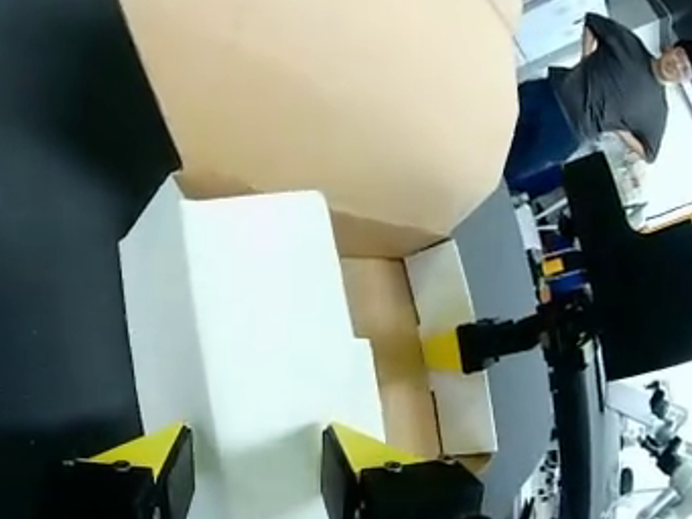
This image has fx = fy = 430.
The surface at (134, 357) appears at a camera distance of 123 mm.
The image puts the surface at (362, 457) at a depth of 91 mm.
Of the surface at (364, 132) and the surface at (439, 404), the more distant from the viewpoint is the surface at (439, 404).
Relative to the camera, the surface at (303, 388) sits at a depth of 112 mm.
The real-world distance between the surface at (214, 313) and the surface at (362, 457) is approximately 51 mm.
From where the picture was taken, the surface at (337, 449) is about 97 mm away.
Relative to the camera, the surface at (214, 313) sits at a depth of 103 mm.
